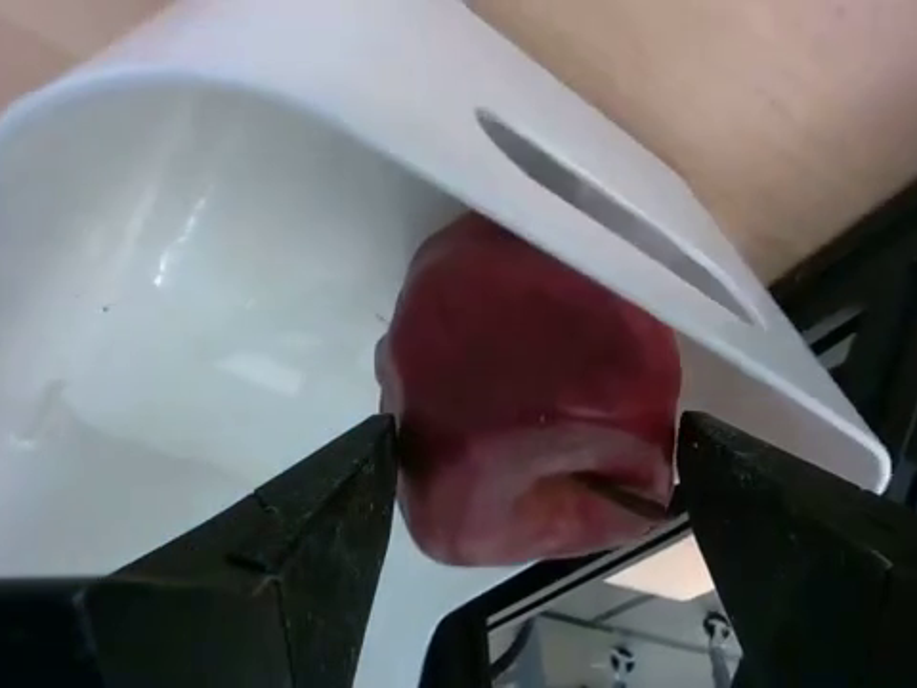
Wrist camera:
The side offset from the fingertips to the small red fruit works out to 0.4 cm left.
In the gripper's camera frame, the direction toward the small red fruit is up.
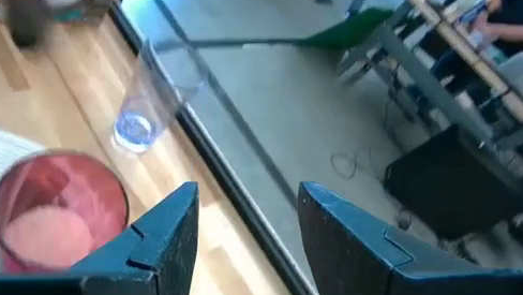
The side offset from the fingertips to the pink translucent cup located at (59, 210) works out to 16.2 cm left.
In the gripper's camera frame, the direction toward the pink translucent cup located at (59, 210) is down.
